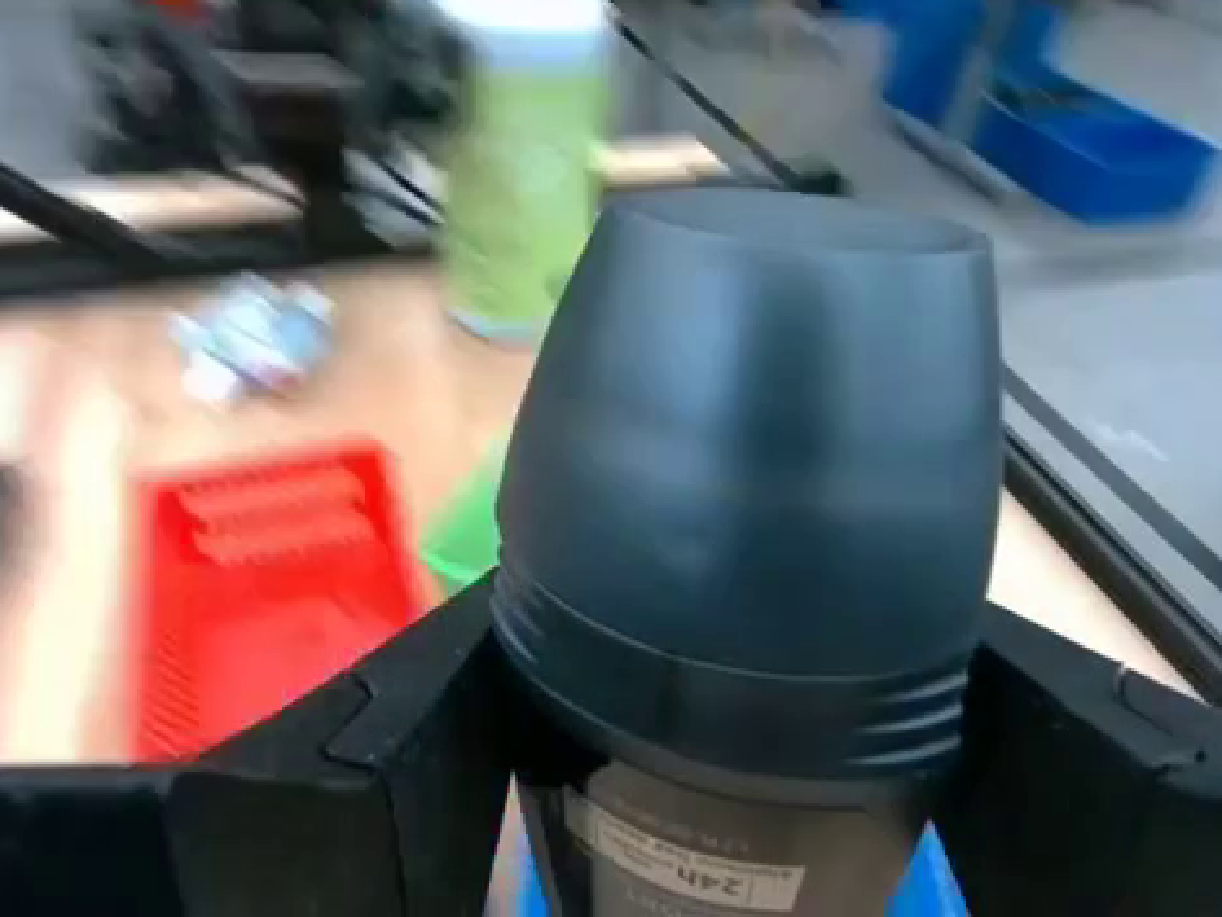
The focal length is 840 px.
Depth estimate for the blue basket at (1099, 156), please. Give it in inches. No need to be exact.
Around 116 inches
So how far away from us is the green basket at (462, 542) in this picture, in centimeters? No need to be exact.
Around 39 centimeters
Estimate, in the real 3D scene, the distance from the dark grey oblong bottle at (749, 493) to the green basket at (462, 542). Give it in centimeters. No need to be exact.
Around 34 centimeters
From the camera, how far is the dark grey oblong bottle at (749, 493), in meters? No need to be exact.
Around 0.07 meters
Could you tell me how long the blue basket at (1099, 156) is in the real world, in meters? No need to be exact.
Around 0.76 meters
